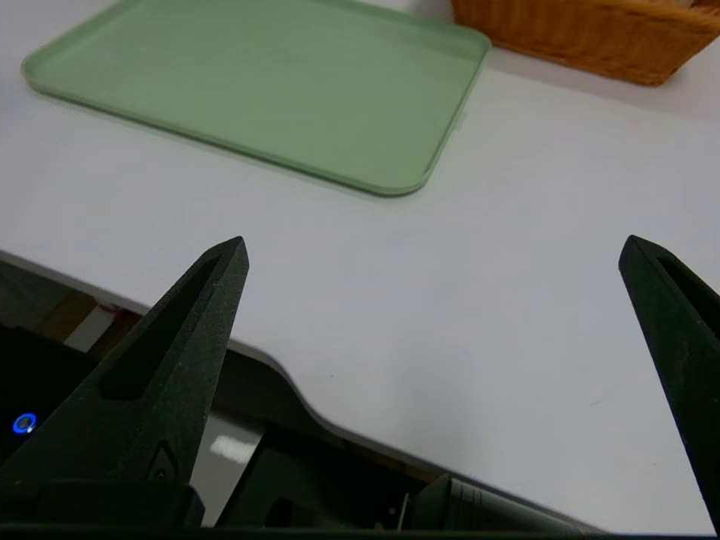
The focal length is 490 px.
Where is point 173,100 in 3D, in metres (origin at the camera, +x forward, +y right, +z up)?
(0.432, -0.161, 0.147)

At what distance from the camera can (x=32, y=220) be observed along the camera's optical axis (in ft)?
1.142

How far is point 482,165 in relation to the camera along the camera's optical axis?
0.393m

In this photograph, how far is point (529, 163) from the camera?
1.304ft

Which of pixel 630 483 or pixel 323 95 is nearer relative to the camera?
pixel 630 483

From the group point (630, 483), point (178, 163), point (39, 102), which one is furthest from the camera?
point (39, 102)

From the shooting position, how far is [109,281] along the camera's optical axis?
318 millimetres

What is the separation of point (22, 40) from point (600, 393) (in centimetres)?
58.7

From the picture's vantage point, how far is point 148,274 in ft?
1.058

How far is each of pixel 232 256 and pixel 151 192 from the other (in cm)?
29.2

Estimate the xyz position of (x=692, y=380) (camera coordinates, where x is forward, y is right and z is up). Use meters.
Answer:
(0.083, 0.060, -0.020)

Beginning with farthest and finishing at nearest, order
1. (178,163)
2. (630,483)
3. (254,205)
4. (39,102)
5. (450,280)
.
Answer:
(39,102), (178,163), (254,205), (450,280), (630,483)

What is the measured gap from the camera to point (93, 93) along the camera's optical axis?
1.430 ft

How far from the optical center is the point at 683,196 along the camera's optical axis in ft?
1.240

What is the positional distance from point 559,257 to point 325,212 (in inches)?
6.74

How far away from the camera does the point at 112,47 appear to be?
479 millimetres

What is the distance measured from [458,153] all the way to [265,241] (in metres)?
0.177

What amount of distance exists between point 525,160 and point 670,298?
332 millimetres

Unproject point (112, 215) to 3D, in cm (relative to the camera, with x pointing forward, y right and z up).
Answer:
(35.3, -17.4, 3.8)

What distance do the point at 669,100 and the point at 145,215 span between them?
19.21 inches

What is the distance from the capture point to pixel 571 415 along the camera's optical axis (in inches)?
10.51

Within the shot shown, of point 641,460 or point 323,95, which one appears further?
point 323,95

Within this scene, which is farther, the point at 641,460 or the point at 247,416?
the point at 247,416
